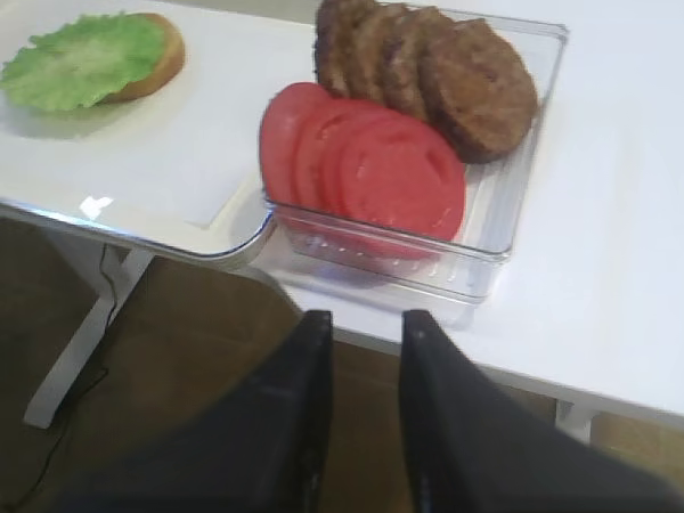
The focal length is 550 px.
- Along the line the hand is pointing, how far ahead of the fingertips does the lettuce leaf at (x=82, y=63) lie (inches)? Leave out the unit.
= 12.8
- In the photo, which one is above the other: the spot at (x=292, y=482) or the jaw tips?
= the jaw tips
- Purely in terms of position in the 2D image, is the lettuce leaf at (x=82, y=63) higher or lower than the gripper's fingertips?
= higher
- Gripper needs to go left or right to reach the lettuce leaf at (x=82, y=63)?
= left
